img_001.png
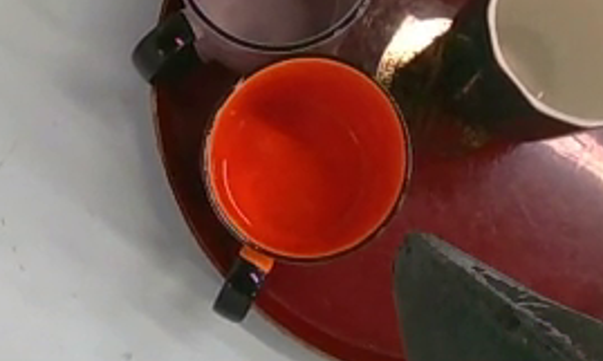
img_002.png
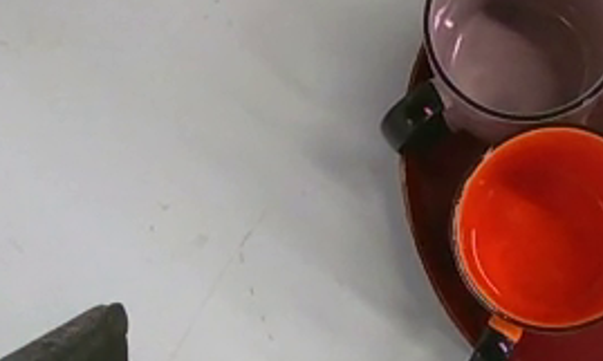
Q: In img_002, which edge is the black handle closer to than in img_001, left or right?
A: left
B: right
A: B: right
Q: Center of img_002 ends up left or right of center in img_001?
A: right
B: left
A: B: left
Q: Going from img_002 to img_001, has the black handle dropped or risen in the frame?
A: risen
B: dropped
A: A: risen
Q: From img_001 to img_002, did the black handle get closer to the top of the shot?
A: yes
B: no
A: B: no
